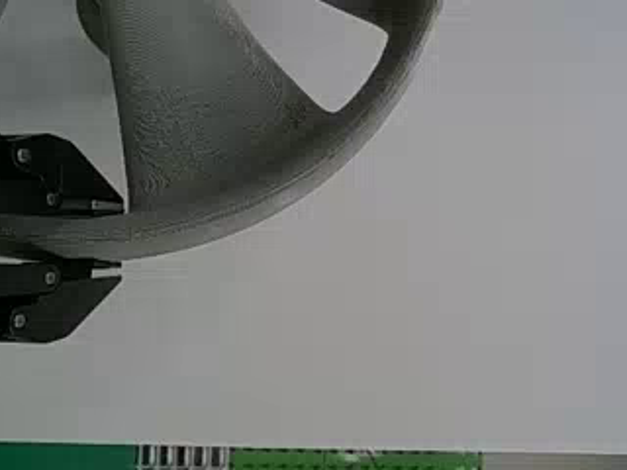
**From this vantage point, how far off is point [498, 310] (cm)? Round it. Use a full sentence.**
From the viewpoint of this photo, point [498, 310] is 36 cm away.

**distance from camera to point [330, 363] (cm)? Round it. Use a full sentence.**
The z-distance from the camera to point [330, 363] is 34 cm.

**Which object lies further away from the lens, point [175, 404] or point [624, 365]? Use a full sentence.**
Between point [175, 404] and point [624, 365], the greater distance from the camera belongs to point [624, 365].

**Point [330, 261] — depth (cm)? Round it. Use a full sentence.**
In this image, the depth of point [330, 261] is roughly 33 cm.

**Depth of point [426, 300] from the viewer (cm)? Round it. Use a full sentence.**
From the lens, point [426, 300] is about 35 cm away.

